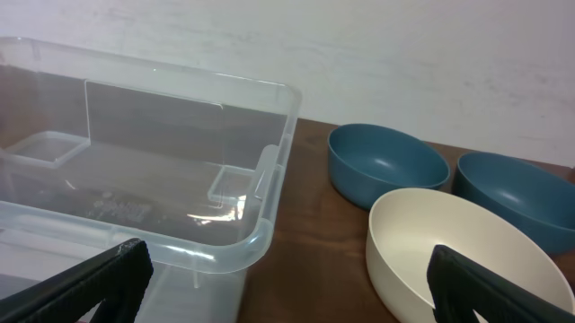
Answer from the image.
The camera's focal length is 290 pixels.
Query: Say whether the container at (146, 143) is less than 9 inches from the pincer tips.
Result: nope
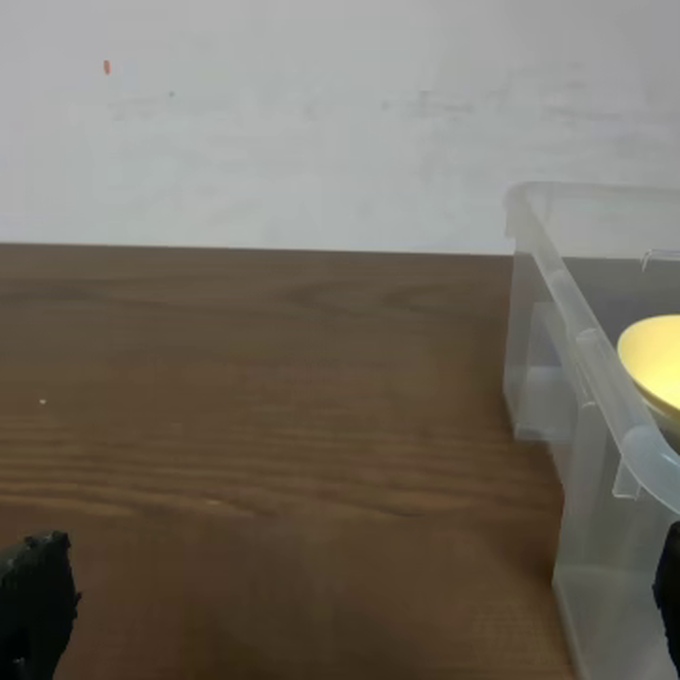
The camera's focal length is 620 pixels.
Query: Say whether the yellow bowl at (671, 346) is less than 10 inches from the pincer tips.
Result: nope
